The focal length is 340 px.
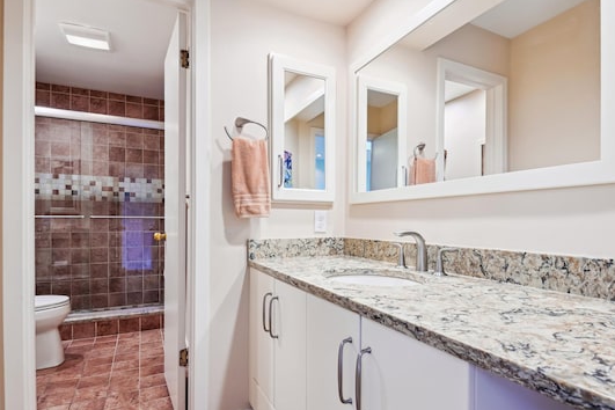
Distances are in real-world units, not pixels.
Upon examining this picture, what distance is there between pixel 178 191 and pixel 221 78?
23.4 inches

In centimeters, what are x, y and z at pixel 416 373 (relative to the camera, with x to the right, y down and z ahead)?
(21, 33, 65)

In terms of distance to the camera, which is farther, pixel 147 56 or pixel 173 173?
pixel 147 56

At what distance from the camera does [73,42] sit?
101 inches

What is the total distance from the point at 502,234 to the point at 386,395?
0.68 metres

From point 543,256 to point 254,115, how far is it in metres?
1.36

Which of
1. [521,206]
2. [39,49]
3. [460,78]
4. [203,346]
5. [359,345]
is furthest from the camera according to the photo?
[39,49]

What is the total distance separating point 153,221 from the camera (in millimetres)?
3683

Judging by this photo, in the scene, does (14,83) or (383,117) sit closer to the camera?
(14,83)

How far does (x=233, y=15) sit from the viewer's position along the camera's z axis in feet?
5.62

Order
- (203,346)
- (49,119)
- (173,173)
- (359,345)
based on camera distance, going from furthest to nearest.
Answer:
1. (49,119)
2. (173,173)
3. (203,346)
4. (359,345)

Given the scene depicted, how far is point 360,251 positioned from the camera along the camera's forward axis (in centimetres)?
179

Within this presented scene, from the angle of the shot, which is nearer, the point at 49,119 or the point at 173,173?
the point at 173,173

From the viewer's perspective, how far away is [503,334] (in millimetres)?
581

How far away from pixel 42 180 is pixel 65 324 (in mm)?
1371

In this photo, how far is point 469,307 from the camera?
769mm

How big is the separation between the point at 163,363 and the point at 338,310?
1984mm

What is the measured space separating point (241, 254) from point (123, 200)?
2.46 m

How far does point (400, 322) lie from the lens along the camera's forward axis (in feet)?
2.22

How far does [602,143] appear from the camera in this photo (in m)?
0.85

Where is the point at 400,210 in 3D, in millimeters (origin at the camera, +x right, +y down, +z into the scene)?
(429, 26, 1568)

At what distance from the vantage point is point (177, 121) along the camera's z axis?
1776mm

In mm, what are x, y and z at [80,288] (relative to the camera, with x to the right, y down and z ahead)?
(-2188, 816, 3323)
